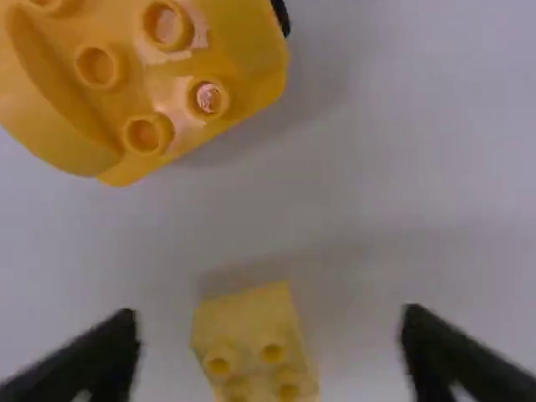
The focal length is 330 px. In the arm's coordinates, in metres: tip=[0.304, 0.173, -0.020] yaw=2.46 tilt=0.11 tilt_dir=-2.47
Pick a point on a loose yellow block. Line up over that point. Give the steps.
Loose yellow block: pixel (250, 322)
Spot straight below the gripper: (271, 325)
Gap right in the image ≈ -0.006 m
Gap up in the image ≈ 0.000 m
Image right, in the arm's axes = (cos(yaw), sin(yaw)) = (cos(2.46), sin(2.46)) = (-0.777, 0.630)
Image up, in the arm's axes = (-sin(yaw), cos(yaw)) = (-0.630, -0.777)
Move = gap right · image right + gap up · image up = -0.006 · (-0.777, 0.630) + 0.000 · (-0.630, -0.777) = (0.005, -0.004) m
Goal = tip + move = (0.304, 0.173) + (0.005, -0.004) = (0.309, 0.169) m
Length of the move = √(0.005² + (-0.004)²) = 0.006 m
Lined up before the move (within 0.02 m)? 0.006 < 0.02, so yes
